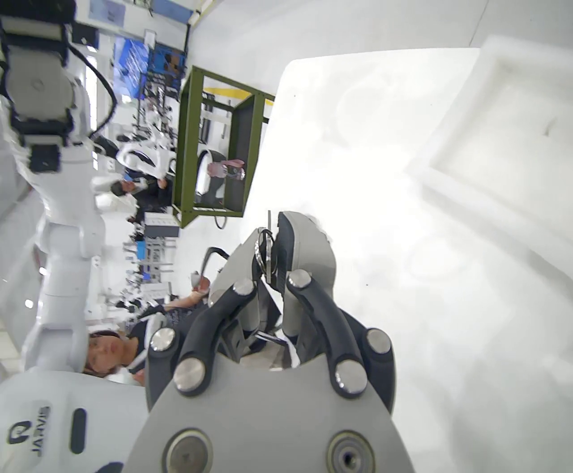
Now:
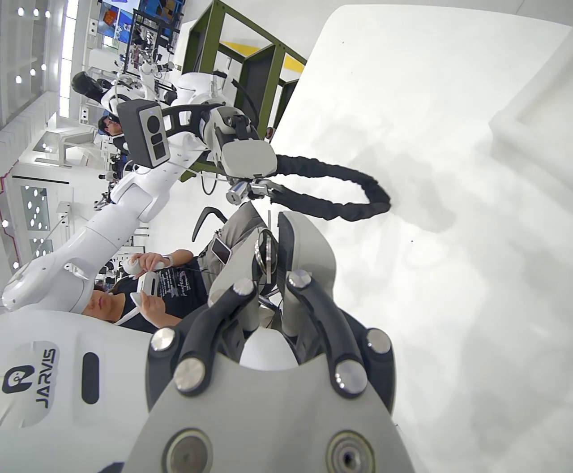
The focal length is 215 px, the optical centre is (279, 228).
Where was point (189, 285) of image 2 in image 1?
hidden
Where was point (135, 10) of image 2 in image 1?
[145, 69]
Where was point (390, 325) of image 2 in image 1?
hidden
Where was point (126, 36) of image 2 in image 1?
[141, 92]
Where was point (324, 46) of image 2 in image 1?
[284, 98]
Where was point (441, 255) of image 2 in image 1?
[396, 302]
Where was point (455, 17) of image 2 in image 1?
[384, 59]
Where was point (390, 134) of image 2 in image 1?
[341, 179]
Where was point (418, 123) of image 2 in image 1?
[362, 168]
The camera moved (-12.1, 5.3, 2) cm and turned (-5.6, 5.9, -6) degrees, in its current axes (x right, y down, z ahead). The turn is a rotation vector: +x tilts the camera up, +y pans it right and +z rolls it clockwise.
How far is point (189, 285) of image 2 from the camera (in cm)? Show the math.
Match in image 1: hidden, so can't triangulate
Depth by eye: about 87.1 cm
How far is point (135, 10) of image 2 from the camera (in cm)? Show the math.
Match in image 1: (145, 69)
Lens distortion: too large to triangulate
Depth by eye: about 371.4 cm
